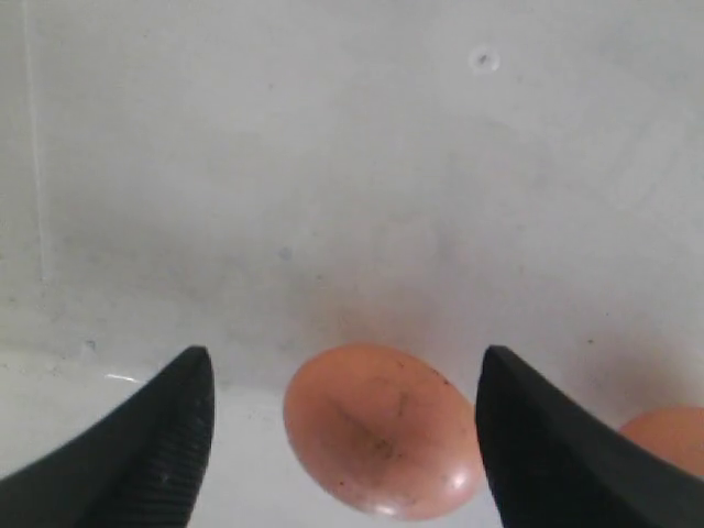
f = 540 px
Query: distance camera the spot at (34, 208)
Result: 6.4 in
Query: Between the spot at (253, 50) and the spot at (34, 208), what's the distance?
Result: 3.2 in
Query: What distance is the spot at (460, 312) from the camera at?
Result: 6.6 in
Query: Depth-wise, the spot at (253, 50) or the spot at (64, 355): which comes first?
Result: The spot at (253, 50)
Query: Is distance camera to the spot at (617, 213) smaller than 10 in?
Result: Yes
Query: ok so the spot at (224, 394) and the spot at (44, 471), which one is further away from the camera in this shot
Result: The spot at (224, 394)
